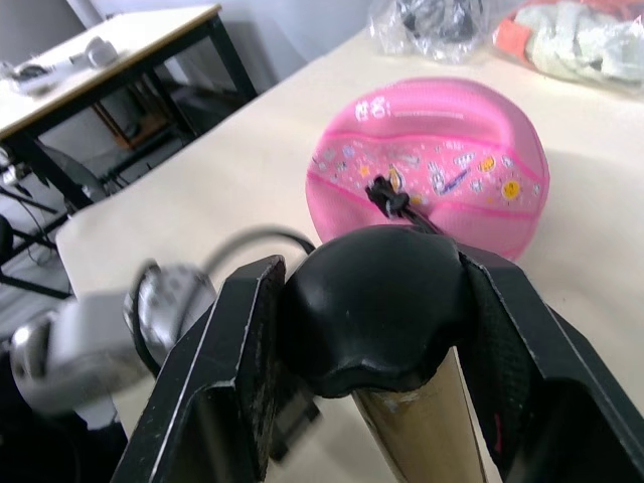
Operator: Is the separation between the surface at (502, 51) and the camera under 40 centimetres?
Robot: No.
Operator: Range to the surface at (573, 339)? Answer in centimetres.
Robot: That's 6.1 centimetres.
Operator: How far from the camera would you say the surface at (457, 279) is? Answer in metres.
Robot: 0.078 metres or so.
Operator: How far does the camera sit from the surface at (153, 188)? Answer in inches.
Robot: Close to 25.3 inches.
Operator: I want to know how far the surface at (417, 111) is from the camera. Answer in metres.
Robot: That's 0.277 metres.
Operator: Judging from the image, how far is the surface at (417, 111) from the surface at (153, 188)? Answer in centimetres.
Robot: Close to 50.1 centimetres.
